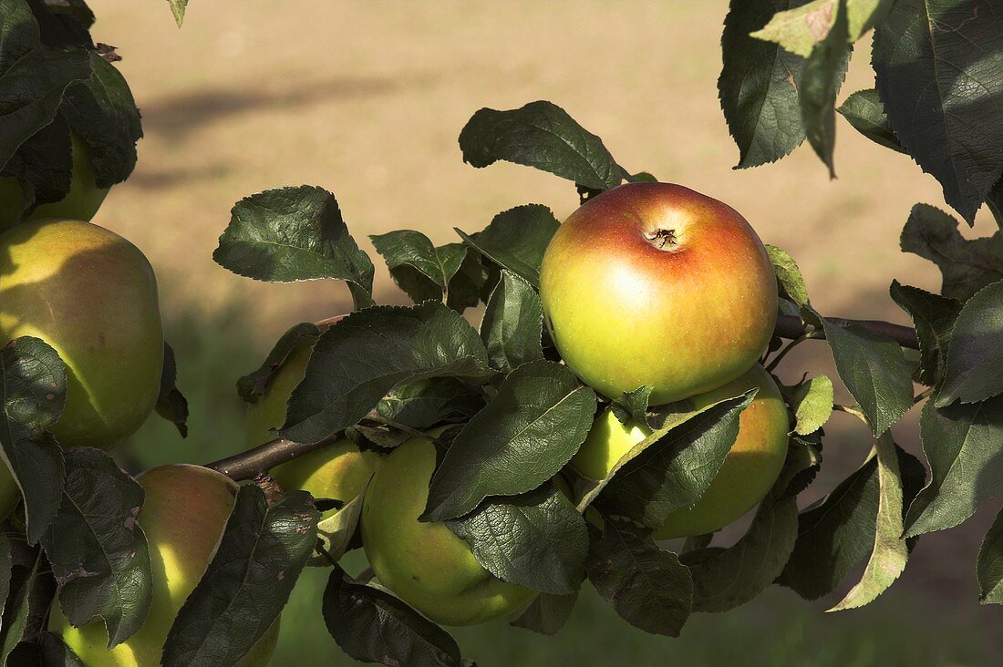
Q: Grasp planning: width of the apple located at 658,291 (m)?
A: About 0.081 m
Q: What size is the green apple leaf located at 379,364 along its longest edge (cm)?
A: About 7.1 cm
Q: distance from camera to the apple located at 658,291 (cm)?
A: About 55.5 cm
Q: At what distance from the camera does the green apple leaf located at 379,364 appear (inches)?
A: About 21.5 in
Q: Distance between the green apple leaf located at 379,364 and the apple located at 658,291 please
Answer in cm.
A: About 9.6 cm
